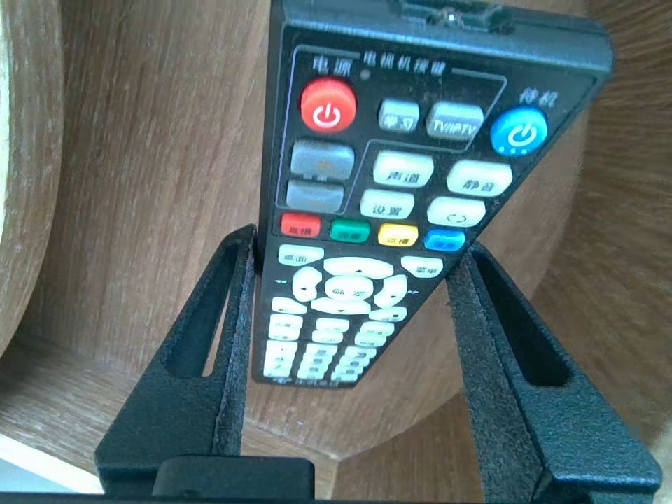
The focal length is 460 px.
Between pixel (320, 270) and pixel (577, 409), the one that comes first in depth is pixel (577, 409).
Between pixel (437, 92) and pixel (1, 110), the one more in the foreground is pixel (437, 92).
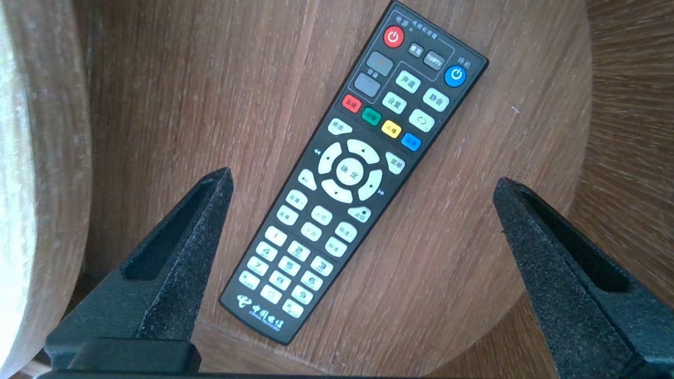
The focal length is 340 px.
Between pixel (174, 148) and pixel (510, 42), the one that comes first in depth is pixel (510, 42).
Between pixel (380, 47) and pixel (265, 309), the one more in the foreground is pixel (380, 47).
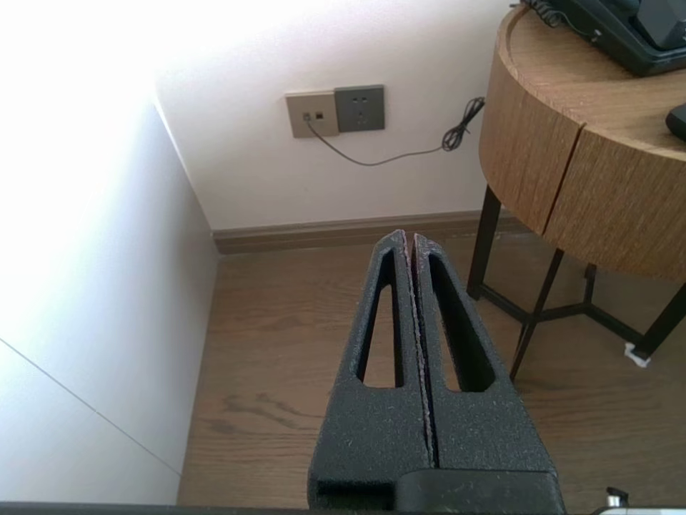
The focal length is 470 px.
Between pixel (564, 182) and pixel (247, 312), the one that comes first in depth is pixel (564, 182).
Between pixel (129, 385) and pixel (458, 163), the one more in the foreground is pixel (129, 385).
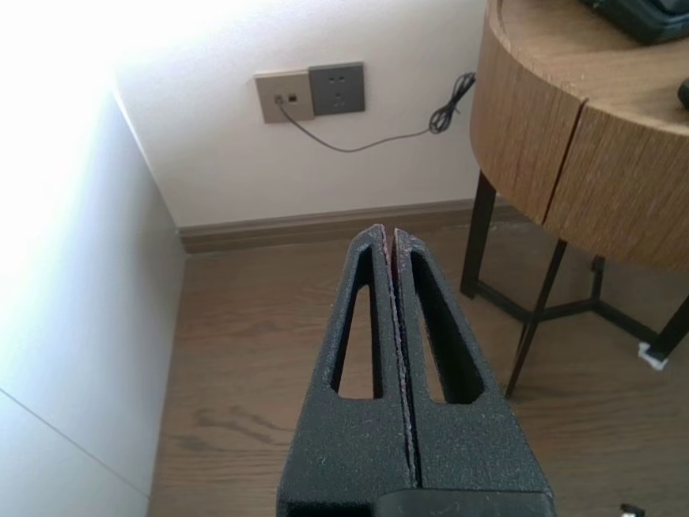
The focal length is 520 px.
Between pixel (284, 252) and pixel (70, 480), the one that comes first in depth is pixel (70, 480).
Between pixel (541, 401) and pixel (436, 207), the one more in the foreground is pixel (541, 401).
